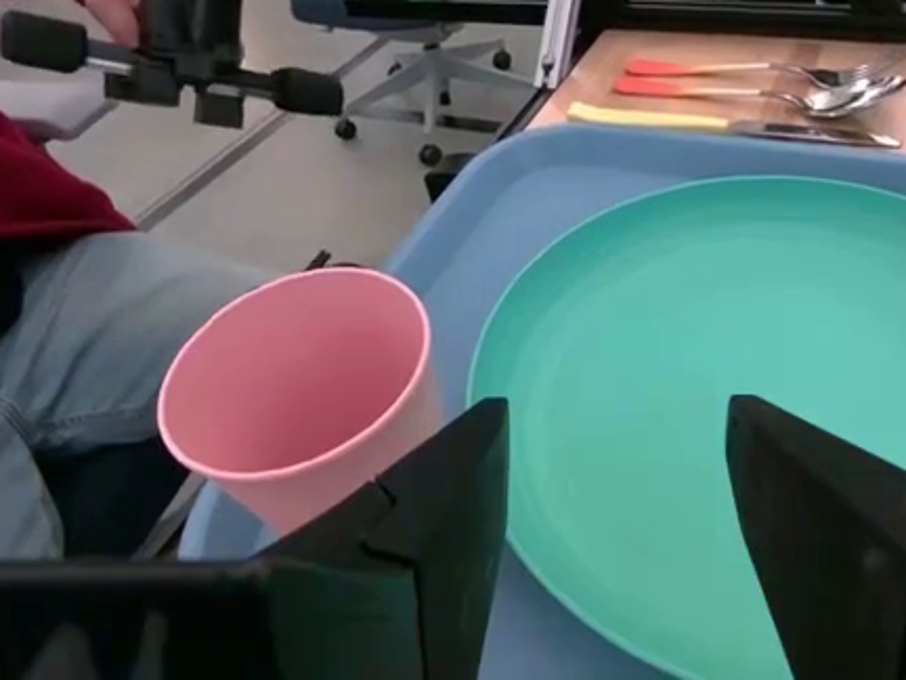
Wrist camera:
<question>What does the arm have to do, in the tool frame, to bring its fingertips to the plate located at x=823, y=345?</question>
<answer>11.3 cm to the right, 6.9 cm down and 18.6 cm forward</answer>
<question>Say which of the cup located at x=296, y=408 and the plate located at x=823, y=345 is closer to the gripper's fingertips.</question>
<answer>the cup</answer>
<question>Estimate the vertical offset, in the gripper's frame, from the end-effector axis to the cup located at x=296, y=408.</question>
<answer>6.7 cm down</answer>
